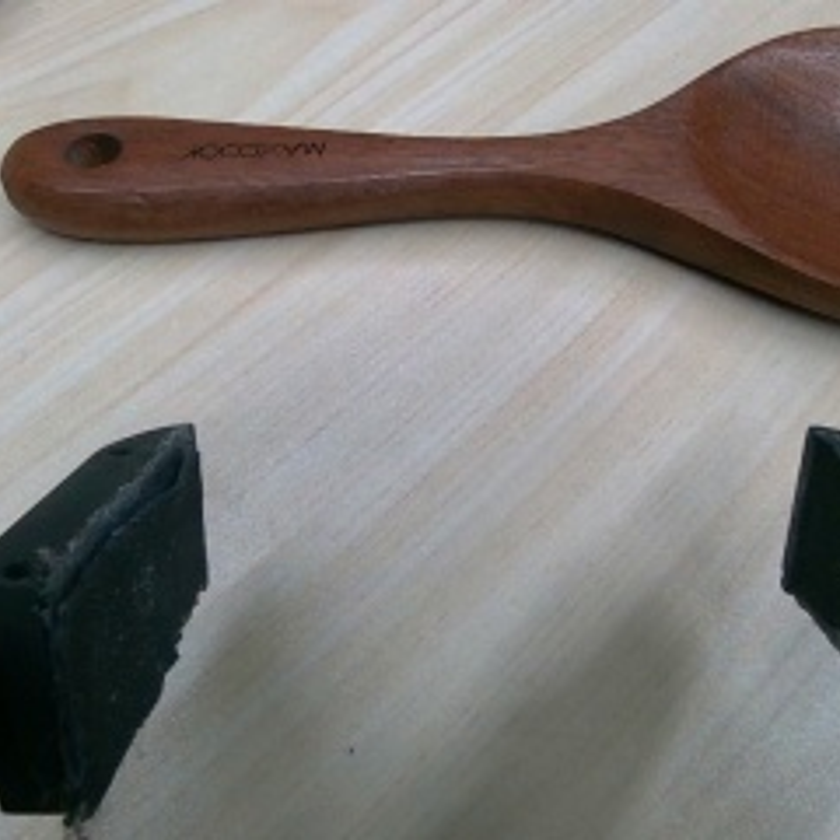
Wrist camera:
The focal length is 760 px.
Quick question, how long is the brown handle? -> About 10.1 centimetres.
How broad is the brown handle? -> It's about 1.8 centimetres across.
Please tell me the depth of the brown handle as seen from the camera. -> 13.6 centimetres from the camera.
